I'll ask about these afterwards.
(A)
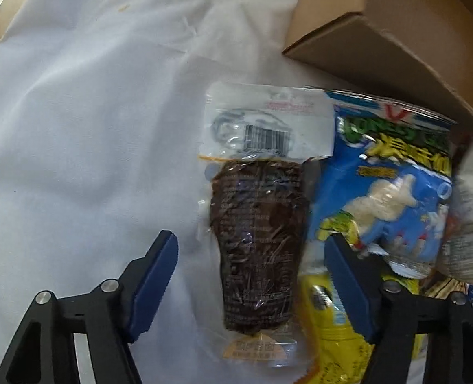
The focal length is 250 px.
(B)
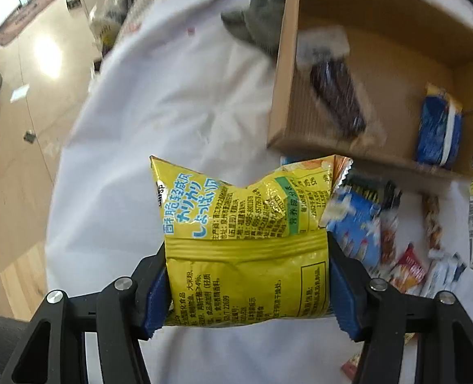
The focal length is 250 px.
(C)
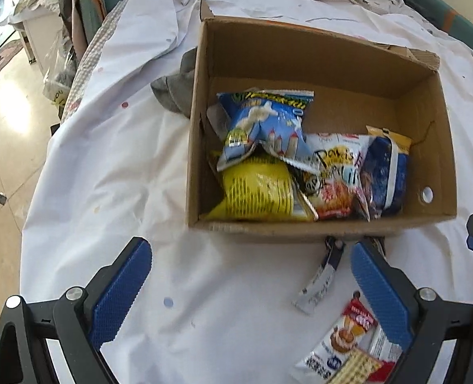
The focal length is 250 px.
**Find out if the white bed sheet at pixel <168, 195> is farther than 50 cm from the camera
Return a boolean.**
False

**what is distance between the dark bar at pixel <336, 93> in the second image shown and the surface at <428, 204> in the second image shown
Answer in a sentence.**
The 3D distance between the dark bar at pixel <336, 93> in the second image shown and the surface at <428, 204> in the second image shown comes to 16.9 cm.

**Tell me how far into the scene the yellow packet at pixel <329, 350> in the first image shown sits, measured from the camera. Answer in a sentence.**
Along the camera's viewing axis, the yellow packet at pixel <329, 350> in the first image shown is 10.0 cm out.

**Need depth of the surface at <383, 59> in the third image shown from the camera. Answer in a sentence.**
The distance between the camera and the surface at <383, 59> in the third image shown comes out to 21.1 cm.

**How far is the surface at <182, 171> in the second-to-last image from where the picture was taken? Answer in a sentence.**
The camera depth at the surface at <182, 171> in the second-to-last image is 10.3 cm.

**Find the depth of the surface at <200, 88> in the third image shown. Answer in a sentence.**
The surface at <200, 88> in the third image shown sits 20.2 cm from the camera.

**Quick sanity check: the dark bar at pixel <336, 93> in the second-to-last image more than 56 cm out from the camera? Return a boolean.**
False

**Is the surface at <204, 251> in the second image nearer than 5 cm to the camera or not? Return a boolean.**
False

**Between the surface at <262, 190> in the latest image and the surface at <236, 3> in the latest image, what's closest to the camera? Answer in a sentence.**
Of the two, the surface at <262, 190> in the latest image and the surface at <236, 3> in the latest image, the one nearest the camera is the surface at <262, 190> in the latest image.

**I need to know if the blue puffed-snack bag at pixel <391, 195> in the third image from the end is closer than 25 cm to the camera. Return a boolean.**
True

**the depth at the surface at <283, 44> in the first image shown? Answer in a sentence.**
Along the camera's viewing axis, the surface at <283, 44> in the first image shown is 14.6 cm out.

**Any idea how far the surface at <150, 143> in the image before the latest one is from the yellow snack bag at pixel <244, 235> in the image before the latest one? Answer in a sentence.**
The vector from the surface at <150, 143> in the image before the latest one to the yellow snack bag at pixel <244, 235> in the image before the latest one has a length of 18.3 cm.

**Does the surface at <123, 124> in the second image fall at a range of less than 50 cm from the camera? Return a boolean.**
True

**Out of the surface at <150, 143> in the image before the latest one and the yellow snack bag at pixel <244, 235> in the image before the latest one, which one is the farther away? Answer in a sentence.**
Between the surface at <150, 143> in the image before the latest one and the yellow snack bag at pixel <244, 235> in the image before the latest one, the more distant from the lens is the surface at <150, 143> in the image before the latest one.

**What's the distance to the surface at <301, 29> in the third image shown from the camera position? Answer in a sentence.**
The surface at <301, 29> in the third image shown is at a depth of 18.9 cm.

